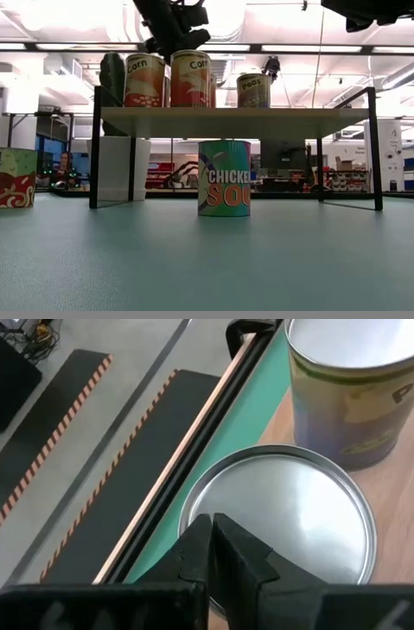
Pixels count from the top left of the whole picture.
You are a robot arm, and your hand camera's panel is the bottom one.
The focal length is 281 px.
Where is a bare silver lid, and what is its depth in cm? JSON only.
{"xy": [280, 519], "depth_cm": 12.3}
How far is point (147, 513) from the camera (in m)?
0.384
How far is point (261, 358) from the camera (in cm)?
41.9
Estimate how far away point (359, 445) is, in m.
0.159
